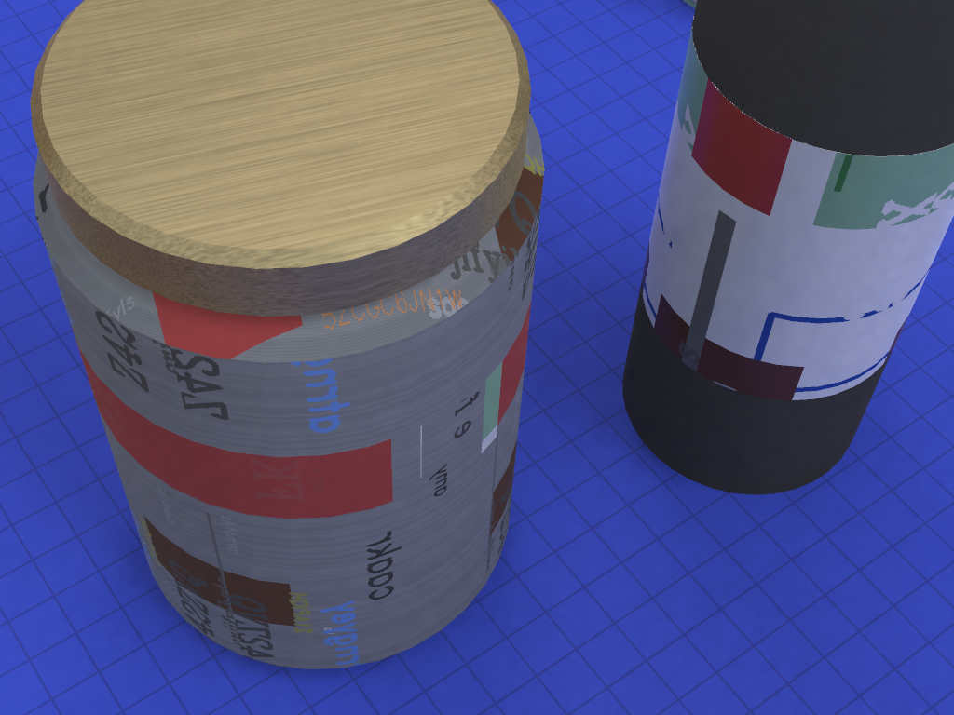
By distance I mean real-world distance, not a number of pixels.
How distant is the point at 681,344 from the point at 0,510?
0.164 meters

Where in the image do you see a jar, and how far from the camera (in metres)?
(299, 300), 0.207 metres

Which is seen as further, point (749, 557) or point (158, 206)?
point (749, 557)

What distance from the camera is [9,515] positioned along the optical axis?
32.9cm

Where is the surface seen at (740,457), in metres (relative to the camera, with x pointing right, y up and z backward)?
(0.062, -0.023, -0.327)

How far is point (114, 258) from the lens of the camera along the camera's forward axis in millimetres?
211

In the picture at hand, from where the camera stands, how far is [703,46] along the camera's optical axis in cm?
25.7

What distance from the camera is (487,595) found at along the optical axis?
32.1 cm

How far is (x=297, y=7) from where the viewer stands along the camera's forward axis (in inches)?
9.14

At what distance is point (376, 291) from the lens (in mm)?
210

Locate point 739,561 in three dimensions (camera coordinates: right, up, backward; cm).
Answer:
(6.1, -4.8, -32.8)

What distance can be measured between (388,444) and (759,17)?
0.096 m

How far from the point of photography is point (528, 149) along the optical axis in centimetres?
23.8

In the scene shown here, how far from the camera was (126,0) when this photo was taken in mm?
232

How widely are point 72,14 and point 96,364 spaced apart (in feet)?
0.191

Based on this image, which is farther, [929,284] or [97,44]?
[929,284]

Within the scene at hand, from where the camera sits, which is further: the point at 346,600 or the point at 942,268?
the point at 942,268

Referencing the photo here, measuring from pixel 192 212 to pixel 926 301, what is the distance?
0.782 ft
